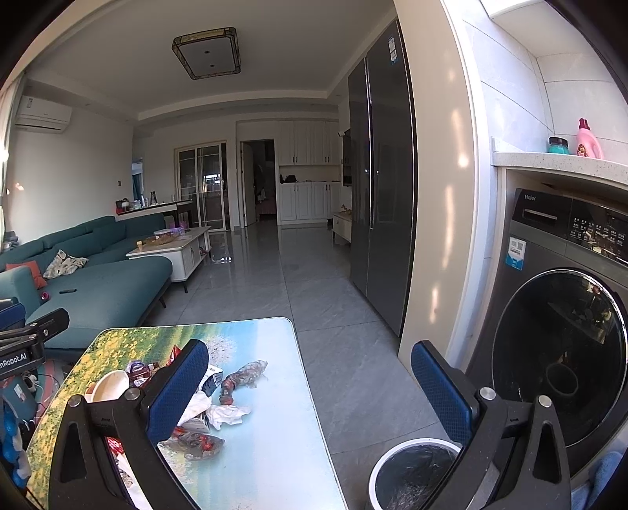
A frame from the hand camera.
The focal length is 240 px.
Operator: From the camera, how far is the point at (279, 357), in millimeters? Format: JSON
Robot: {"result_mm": 474}
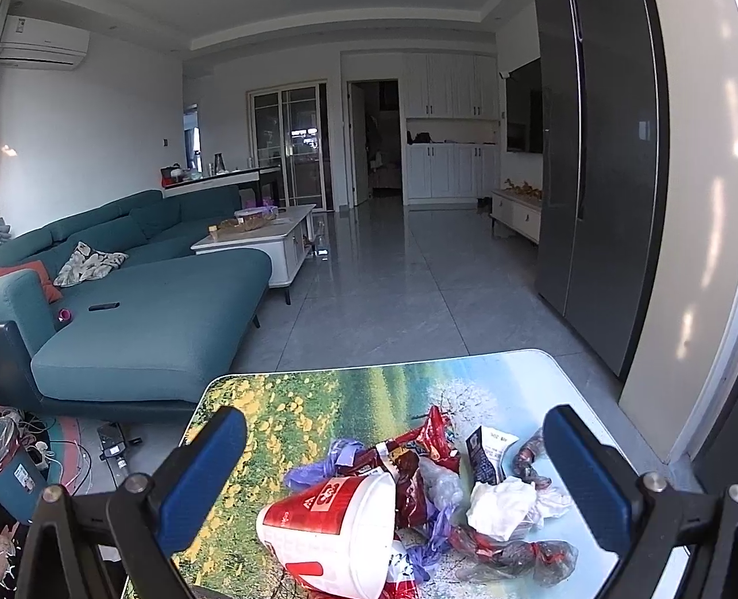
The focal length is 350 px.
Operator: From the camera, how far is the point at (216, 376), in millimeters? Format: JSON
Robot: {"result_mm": 895}
